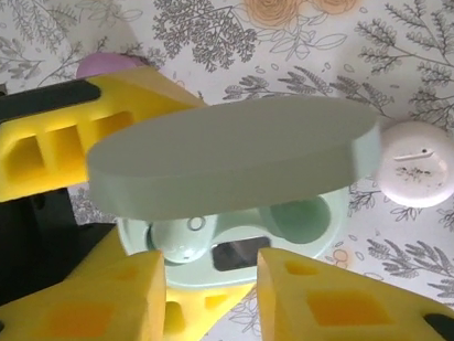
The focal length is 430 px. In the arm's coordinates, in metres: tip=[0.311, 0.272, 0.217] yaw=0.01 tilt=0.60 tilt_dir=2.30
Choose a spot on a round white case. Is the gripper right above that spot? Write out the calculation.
Round white case: at (419, 162)
Going straight down, the gripper lands at: (236, 249)
Offset right in the image ~ 0.048 m
Offset up in the image ~ 0.003 m
Image right, in the arm's axes = (cos(yaw), sin(yaw)) = (cos(0.01), sin(0.01)) = (1.000, 0.010)
Image up, in the arm's axes = (-sin(yaw), cos(yaw)) = (-0.010, 1.000)
Move = offset right * image right + offset up * image up = 0.048 * (1.000, 0.010) + 0.003 * (-0.010, 1.000) = (0.048, 0.003) m
Target = tip + move = (0.311, 0.272) + (0.048, 0.003) = (0.359, 0.275) m
Length of the move = sqrt(0.048**2 + 0.003**2) = 0.048 m
Lined up (within 0.02 m)? 0.048 >= 0.02, so no
